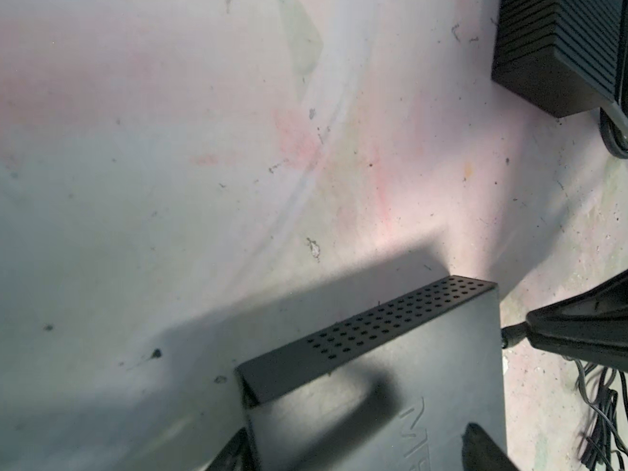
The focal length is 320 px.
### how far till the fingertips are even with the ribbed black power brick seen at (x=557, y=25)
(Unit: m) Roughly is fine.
0.10 meters

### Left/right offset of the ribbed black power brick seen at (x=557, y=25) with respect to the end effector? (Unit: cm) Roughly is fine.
right: 9 centimeters

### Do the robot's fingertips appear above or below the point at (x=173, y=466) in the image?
above

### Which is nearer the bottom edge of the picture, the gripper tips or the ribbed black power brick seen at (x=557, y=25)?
the gripper tips

